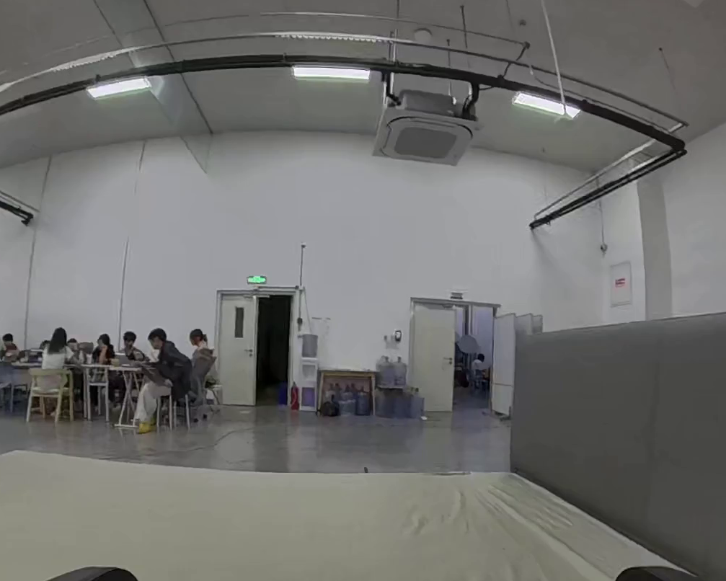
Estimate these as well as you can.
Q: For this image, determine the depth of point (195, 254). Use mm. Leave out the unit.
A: 7410
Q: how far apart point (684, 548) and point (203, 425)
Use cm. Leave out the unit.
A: 547.6
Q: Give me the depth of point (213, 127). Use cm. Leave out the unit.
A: 762.9
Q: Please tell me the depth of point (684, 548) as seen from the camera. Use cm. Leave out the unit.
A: 51.0
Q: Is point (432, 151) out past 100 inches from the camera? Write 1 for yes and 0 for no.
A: 1
